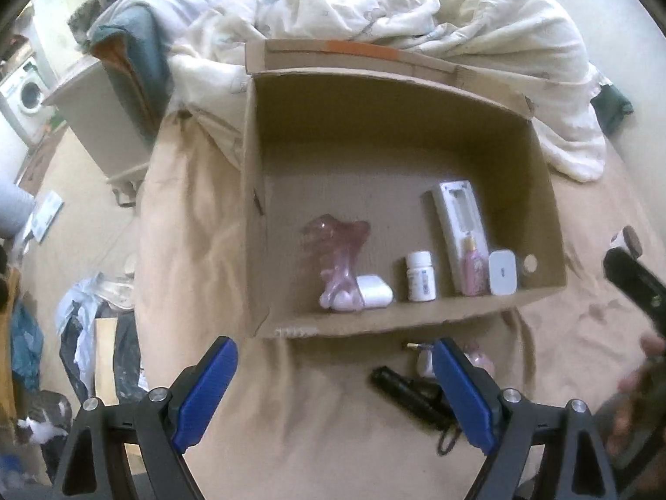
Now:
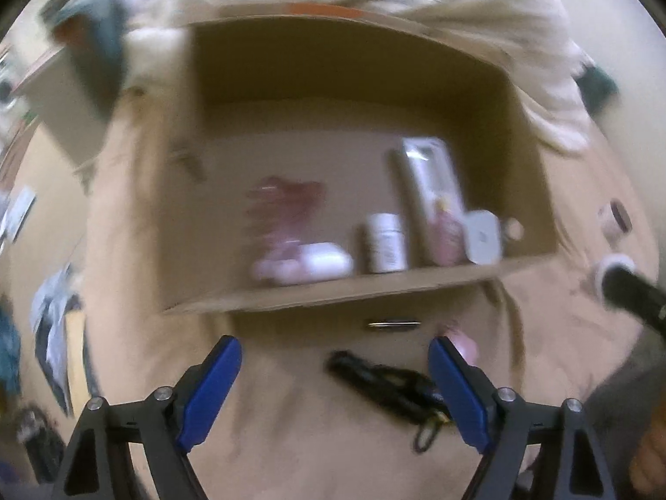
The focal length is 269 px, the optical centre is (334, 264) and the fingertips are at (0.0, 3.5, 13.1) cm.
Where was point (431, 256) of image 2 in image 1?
[460, 288]
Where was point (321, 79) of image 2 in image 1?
[366, 125]
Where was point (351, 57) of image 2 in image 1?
[394, 109]
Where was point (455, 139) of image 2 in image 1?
[481, 182]
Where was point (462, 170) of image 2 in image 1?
[487, 211]
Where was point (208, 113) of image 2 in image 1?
[263, 152]
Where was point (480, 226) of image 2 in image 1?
[502, 263]
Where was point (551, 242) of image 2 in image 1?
[561, 276]
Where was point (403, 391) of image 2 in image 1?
[431, 402]
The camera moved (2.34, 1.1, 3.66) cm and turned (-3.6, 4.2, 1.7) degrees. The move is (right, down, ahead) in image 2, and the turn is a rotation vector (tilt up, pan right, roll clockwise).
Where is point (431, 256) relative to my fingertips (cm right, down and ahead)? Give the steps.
In image 1: (460, 288)
Lens distortion: too large to triangulate
Depth ~ 22.9 cm
Right of the camera ~ 8.6 cm
Down from the camera ~ -0.7 cm
From the fingertips = (right, down, depth) - fingertips = (8.6, -0.7, 22.9) - (0.0, 3.5, 13.1) = (8.6, -4.2, 9.8) cm
Between the fingers? no
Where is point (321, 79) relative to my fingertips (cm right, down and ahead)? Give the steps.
In image 1: (366, 125)
Lens distortion: too large to triangulate
Depth ~ 19.7 cm
Right of the camera ~ -1.2 cm
Down from the camera ~ -16.4 cm
From the fingertips = (right, down, depth) - fingertips = (-1.2, -16.4, 19.7) - (0.0, 3.5, 13.1) = (-1.2, -19.9, 6.6) cm
Between the fingers? no
